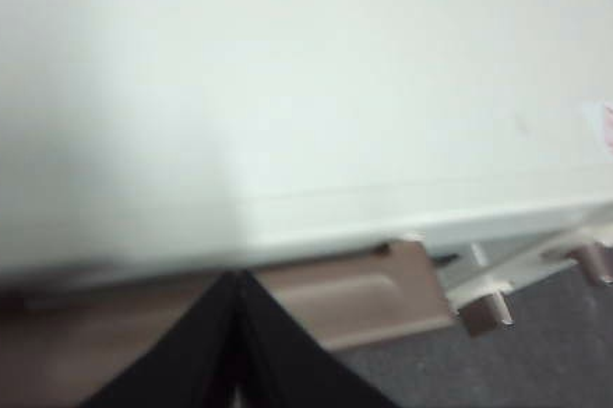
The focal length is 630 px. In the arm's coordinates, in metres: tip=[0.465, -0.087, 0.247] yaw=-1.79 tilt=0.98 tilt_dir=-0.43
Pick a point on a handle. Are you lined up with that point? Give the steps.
Handle: pixel (131, 329)
Where the gripper would land if it went straight down: (199, 337)
Offset right in the image ≈ -0.016 m
Offset up in the image ≈ 0.002 m
Image right, in the arm's axes = (cos(yaw), sin(yaw)) = (cos(-1.79), sin(-1.79)) = (-0.217, -0.976)
Image up, in the arm's axes = (-sin(yaw), cos(yaw)) = (0.976, -0.217)
Move = offset right · image right + offset up · image up = -0.016 · (-0.217, -0.976) + 0.002 · (0.976, -0.217) = (0.005, 0.015) m
Target = tip + move = (0.465, -0.087) + (0.005, 0.015) = (0.470, -0.072) m
Length of the move = √(0.005² + 0.015²) = 0.016 m
Lined up (within 0.02 m)? 0.016 < 0.02, so yes
